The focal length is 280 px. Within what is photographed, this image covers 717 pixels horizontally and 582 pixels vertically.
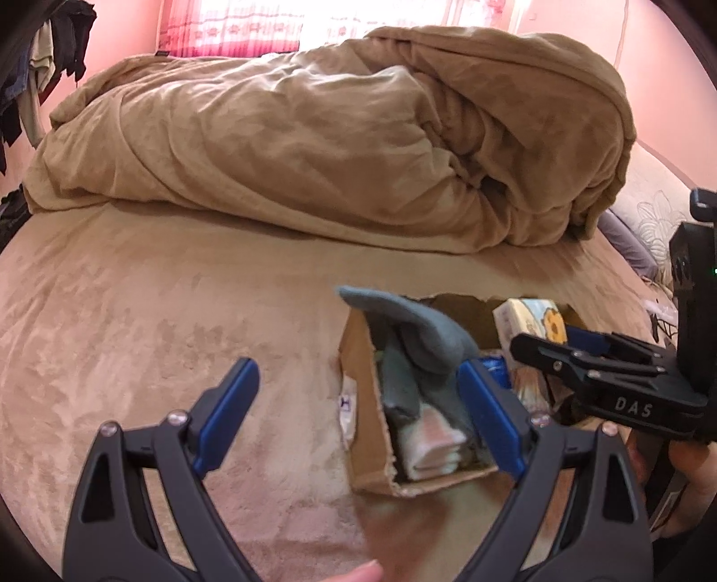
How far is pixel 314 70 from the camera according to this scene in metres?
0.364

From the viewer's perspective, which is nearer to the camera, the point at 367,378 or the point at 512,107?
the point at 367,378

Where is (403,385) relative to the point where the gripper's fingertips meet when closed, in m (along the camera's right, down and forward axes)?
(0.026, 0.017, 0.011)

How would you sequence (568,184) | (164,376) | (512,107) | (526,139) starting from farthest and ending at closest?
(568,184) > (526,139) > (512,107) > (164,376)

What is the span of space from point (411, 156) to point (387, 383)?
251 mm

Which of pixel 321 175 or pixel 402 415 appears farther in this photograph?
pixel 321 175

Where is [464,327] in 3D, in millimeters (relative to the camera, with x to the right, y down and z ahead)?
(93, 32, 224)

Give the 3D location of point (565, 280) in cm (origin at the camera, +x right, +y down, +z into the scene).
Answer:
(39.6, -1.6, 41.2)

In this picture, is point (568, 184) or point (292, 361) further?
point (568, 184)

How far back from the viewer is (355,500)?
14.3 centimetres

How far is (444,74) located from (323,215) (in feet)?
0.837

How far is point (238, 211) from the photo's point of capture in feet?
0.991

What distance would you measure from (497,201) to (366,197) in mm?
223

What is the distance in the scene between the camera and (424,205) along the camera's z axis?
0.327 meters

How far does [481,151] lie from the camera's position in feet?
0.996

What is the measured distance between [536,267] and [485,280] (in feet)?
0.521

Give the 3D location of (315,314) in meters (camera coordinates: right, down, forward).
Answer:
(-0.037, 0.022, 0.246)

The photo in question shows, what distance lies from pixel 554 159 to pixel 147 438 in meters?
0.416

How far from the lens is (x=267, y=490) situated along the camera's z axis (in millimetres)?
135

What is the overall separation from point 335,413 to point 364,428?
0.049m

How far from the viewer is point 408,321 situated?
5.47 inches

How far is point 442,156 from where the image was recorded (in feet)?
1.014

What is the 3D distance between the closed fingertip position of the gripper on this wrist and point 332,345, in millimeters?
98

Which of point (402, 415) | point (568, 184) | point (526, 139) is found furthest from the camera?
point (568, 184)

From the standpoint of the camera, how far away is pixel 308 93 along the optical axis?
0.846ft

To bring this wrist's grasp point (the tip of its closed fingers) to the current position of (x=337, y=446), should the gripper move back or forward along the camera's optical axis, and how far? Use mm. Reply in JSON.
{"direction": "forward", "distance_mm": 38}

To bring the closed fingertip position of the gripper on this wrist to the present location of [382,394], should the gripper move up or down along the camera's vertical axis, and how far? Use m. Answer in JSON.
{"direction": "down", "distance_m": 0.020}
